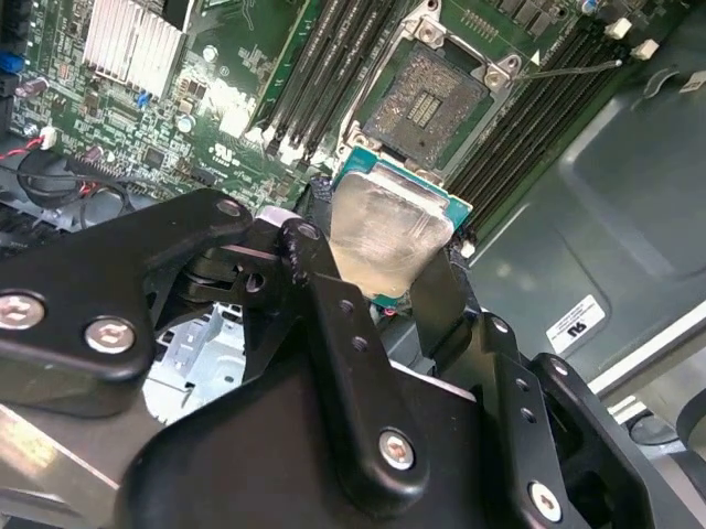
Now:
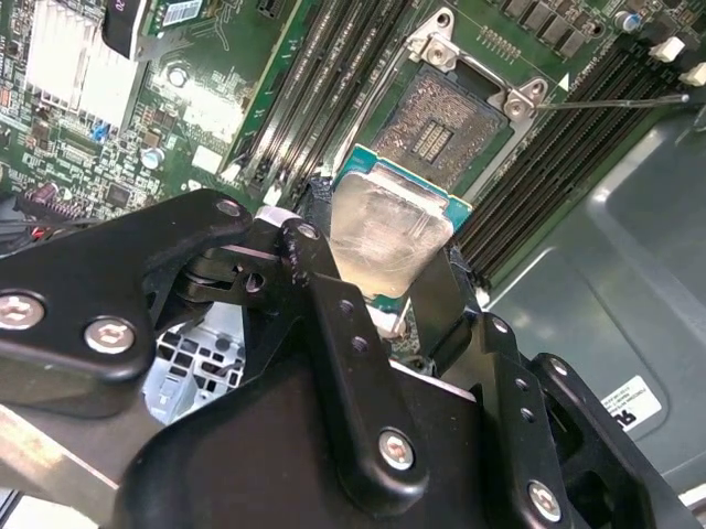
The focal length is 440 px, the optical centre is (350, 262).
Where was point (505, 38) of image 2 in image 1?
[485, 19]
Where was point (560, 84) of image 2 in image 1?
[532, 59]
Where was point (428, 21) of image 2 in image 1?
[420, 5]
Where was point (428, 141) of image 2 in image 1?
[421, 109]
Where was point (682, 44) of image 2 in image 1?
[629, 24]
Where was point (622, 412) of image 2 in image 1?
[576, 324]
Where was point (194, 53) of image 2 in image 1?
[224, 32]
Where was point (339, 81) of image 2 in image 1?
[345, 56]
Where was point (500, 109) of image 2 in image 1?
[481, 81]
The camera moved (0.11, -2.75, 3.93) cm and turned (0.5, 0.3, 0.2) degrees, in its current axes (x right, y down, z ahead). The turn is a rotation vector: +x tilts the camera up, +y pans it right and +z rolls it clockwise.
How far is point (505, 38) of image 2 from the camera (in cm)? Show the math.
Match in image 1: (485, 19)
Lens distortion: small
Corrected for the turn = (485, 19) rotated by (-0.5, -0.3, -0.2) degrees = (481, 24)
Shift in x = 481 − 505 = -24 px
Pixels from centre = 481 − 350 = 131 px
Depth = (focal length × move right − pixels from centre × move ahead) ÷ shift = (440 × 0.11 − 131 × 3.93) ÷ (-24) = (48.4 − 514.83) ÷ (-24) = -466.43 ÷ (-24) = 19.4 cm
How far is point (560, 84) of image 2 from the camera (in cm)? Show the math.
Match in image 1: (532, 59)
Lens distortion: small
Corrected for the turn = (532, 59) rotated by (-0.5, -0.3, -0.2) degrees = (528, 63)
Shift in x = 528 − 560 = -32 px
Pixels from centre = 528 − 350 = 178 px
Depth = (focal length × move right − pixels from centre × move ahead) ÷ shift = (440 × 0.11 − 178 × 3.93) ÷ (-32) = (48.4 − 699.54) ÷ (-32) = -651.14 ÷ (-32) = 20.3 cm
